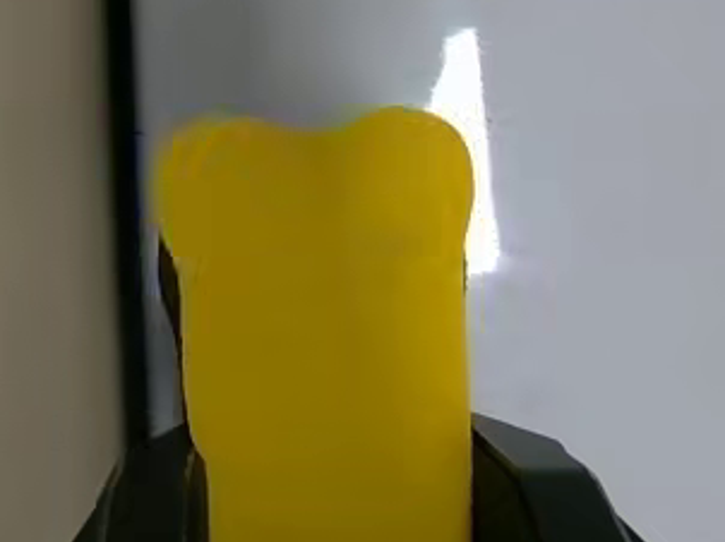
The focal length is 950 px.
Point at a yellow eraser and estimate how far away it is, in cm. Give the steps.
Position in the image: (315, 241)
Opposite edges: (204, 462), (470, 453)
Size in pixels = sqrt((470 - 204)^2 + (462 - 453)^2) = 266 px
Real size: about 2.4 cm
Distance from the camera = focal length * real size / size in pixels = 950 * 2.4 / 266 = 8.6 cm
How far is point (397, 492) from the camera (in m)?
0.083
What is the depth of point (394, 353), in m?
0.087
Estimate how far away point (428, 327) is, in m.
0.087
